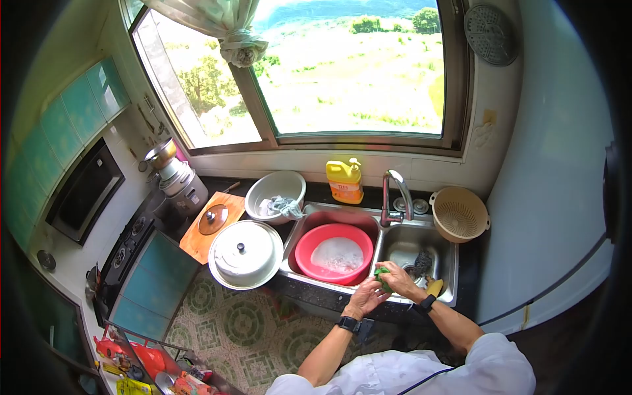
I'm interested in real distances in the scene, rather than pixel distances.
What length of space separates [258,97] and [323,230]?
2.228 ft

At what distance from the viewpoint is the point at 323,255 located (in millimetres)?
956

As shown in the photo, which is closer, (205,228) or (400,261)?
(400,261)

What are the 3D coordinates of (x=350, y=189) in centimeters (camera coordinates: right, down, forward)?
(17.0, -1.4, 86.5)

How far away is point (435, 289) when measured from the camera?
24.26 inches

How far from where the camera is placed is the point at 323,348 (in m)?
0.368

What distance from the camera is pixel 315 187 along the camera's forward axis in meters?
1.728

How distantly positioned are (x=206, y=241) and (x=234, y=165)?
20.33 inches

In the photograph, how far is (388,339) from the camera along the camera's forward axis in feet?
3.237

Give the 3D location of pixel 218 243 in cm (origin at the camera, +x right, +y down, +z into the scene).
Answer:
(-40.8, 22.0, 79.3)

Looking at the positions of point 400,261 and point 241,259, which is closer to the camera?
point 241,259

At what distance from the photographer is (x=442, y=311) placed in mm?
339

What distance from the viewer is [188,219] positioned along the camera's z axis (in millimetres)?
1412

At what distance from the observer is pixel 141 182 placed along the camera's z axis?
4.807 ft

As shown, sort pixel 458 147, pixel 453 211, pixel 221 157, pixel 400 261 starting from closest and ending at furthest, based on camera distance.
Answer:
1. pixel 458 147
2. pixel 453 211
3. pixel 400 261
4. pixel 221 157

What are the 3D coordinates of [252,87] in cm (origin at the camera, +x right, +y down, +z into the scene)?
(-25.7, -45.9, 77.0)

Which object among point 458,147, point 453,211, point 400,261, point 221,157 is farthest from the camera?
point 221,157

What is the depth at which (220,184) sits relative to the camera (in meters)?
1.322

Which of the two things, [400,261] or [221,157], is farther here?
[221,157]

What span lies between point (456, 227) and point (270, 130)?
0.959 metres

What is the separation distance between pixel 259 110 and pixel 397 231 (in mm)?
869

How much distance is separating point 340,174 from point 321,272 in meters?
0.454

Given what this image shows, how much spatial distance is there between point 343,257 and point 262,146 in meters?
0.706
